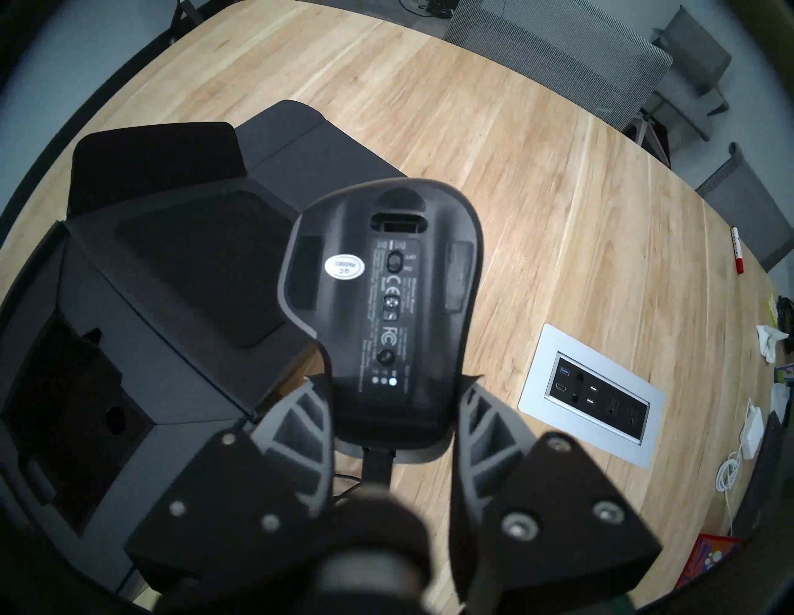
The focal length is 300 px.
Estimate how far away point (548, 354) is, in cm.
37.7
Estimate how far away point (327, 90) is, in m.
0.44
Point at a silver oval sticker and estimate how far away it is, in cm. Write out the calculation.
Location: (343, 265)
Edge pixels: (324, 267), (364, 267)
Apparent size = 364 - 324 = 40 px
True size ≈ 1.6 cm
Depth = focal length * true size / apparent size = 300 * 1.6 / 40 = 12.0 cm
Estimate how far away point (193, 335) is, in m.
0.18
